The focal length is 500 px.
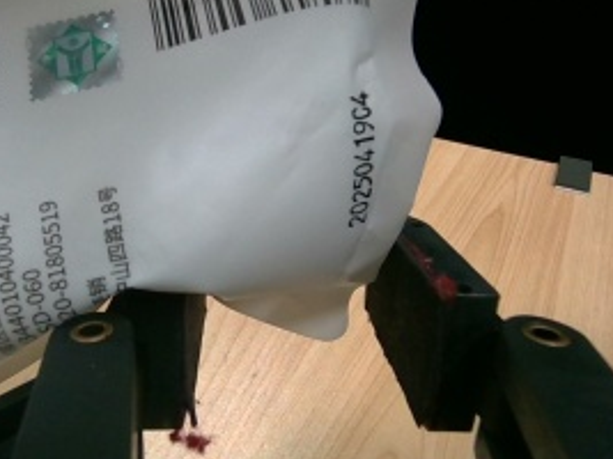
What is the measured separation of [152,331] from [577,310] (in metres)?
0.242

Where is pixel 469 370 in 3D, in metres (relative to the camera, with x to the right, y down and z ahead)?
(0.023, 0.020, 0.076)

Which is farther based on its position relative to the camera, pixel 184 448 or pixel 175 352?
pixel 184 448

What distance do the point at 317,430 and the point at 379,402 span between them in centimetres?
2.9

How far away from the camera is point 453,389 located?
77mm

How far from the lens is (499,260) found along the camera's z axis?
28.6 centimetres

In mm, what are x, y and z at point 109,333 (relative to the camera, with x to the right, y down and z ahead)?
(-26, 14, 63)

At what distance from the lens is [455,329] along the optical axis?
0.073 metres

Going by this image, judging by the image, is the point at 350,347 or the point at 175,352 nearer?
the point at 175,352

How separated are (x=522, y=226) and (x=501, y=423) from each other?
0.264m

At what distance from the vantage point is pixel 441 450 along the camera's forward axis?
0.625 ft

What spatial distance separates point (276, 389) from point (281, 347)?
0.071 feet

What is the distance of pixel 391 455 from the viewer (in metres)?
0.187

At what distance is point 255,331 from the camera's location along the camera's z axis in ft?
0.757

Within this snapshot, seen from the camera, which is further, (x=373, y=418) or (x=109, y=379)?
(x=373, y=418)

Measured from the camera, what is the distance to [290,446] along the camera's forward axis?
0.610ft

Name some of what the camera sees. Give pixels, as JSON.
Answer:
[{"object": "white film", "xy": [132, 143]}]

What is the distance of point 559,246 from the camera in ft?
0.985
